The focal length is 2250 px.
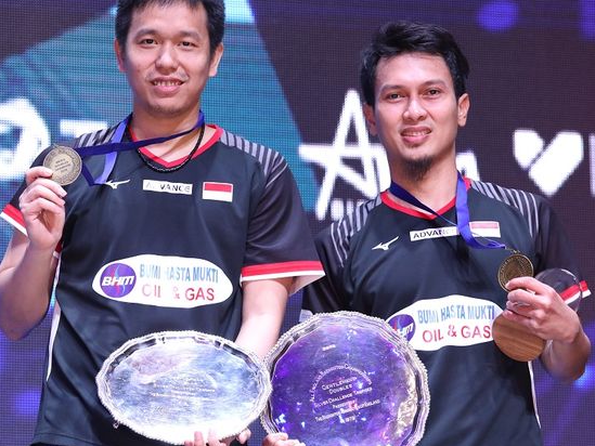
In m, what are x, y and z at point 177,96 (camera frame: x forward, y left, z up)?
(4.73, 0.25, 0.27)

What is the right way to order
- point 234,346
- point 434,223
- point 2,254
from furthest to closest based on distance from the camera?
point 2,254
point 434,223
point 234,346

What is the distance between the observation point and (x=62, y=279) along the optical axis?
15.1 ft

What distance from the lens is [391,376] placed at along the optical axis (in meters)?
4.61

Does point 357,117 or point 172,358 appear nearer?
point 172,358

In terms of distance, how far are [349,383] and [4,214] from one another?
2.70 feet

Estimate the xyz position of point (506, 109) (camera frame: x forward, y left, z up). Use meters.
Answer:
(7.45, -0.69, 0.37)

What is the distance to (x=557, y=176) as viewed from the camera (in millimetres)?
7435

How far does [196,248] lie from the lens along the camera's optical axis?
180 inches

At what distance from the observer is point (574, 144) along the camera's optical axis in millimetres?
7502

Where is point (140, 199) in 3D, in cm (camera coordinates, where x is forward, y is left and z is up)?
(465, 33, 5)

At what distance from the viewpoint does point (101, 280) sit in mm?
4500

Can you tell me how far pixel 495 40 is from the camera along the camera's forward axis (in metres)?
7.55

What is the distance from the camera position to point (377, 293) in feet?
16.4

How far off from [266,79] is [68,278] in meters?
2.75

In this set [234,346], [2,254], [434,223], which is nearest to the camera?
[234,346]

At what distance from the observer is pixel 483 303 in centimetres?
494

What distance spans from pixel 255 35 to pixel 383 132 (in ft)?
7.00

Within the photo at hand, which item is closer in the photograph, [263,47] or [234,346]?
[234,346]

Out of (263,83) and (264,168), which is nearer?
(264,168)

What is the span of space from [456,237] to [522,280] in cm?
60

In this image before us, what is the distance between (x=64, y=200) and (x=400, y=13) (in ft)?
10.0

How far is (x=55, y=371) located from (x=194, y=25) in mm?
834
